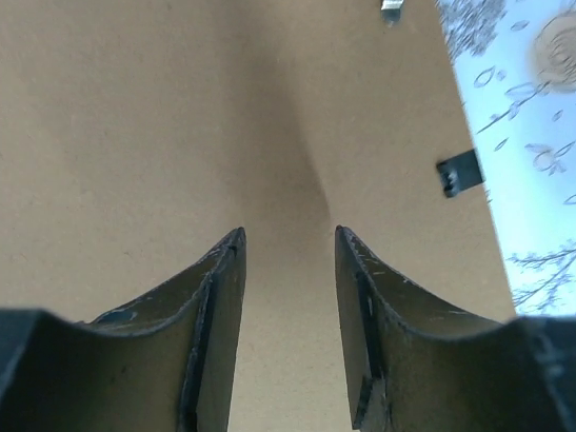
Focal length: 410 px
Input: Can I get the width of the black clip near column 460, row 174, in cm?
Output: 1.6 cm.
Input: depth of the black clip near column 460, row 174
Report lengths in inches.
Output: 6.6 in.
